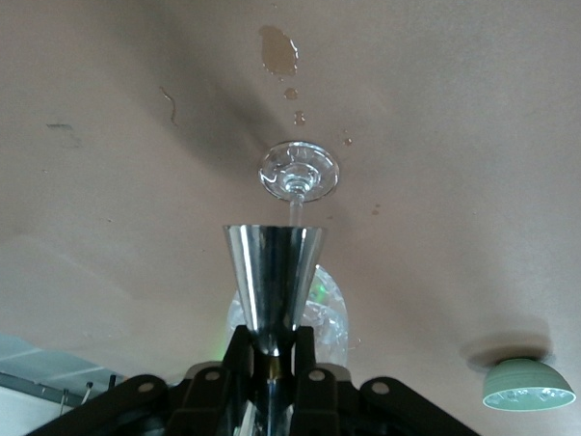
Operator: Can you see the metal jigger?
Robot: Yes
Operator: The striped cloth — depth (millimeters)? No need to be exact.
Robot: I don't see any striped cloth in this image.
